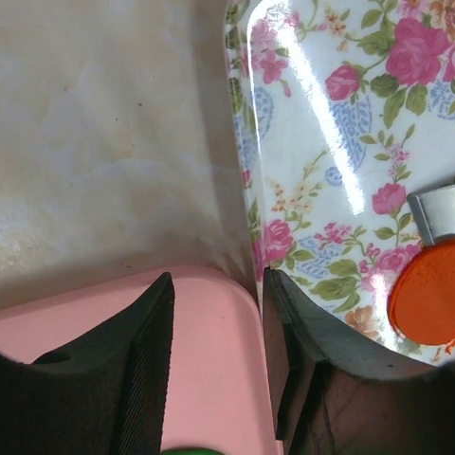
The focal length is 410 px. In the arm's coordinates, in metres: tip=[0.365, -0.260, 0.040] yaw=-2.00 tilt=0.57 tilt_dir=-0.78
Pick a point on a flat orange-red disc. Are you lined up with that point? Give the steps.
Flat orange-red disc: at (448, 289)
Spot straight below the gripper: (211, 255)
Gap right in the picture ~ 0.114 m
Gap up in the picture ~ -0.026 m
Picture right, in the arm's axes = (cos(yaw), sin(yaw)) = (cos(-2.00), sin(-2.00)) = (-0.416, -0.909)
Picture up, in the arm's axes = (-sin(yaw), cos(yaw)) = (0.909, -0.416)
Move = gap right * picture right + gap up * picture up = 0.114 * (-0.416, -0.909) + (-0.026) * (0.909, -0.416) = (-0.071, -0.093) m
New position = tip + move = (0.365, -0.260) + (-0.071, -0.093) = (0.294, -0.353) m
Length of the move = sqrt((-0.071)**2 + (-0.093)**2) = 0.117 m
Lined up (within 0.02 m)? 0.117 >= 0.02, so no
